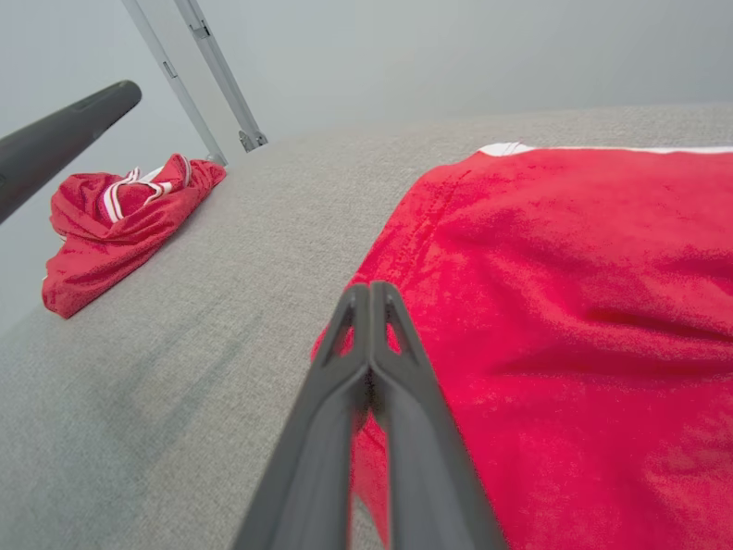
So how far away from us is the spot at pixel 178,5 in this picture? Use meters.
0.960 m.
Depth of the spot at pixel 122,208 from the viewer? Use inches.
16.6 in.
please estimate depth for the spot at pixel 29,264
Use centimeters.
82.4 cm.
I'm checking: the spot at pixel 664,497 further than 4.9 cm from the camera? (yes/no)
Yes.
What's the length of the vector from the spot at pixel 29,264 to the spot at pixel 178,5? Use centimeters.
62.7 cm.
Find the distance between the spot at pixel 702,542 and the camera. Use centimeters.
10.1 cm.
